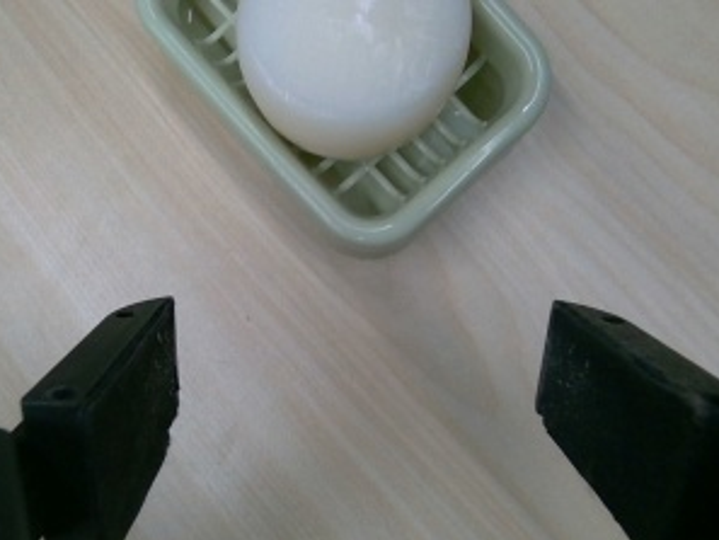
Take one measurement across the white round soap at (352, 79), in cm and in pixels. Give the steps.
Physical size ≈ 5.7 cm
Edges: (245, 79), (456, 79)
Size in the image = 456 − 245 = 211 px
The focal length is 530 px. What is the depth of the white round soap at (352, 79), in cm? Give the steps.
Distance from the camera = focal length × physical size / size in the image = 530 × 5.7 / 211 = 14.3 cm
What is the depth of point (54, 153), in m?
0.200
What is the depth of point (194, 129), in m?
0.195
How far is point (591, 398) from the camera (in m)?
0.083
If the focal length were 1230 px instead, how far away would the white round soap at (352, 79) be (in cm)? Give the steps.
Distance from the camera = focal length × physical size / size in the image = 1230 × 5.7 / 211 = 33.2 cm
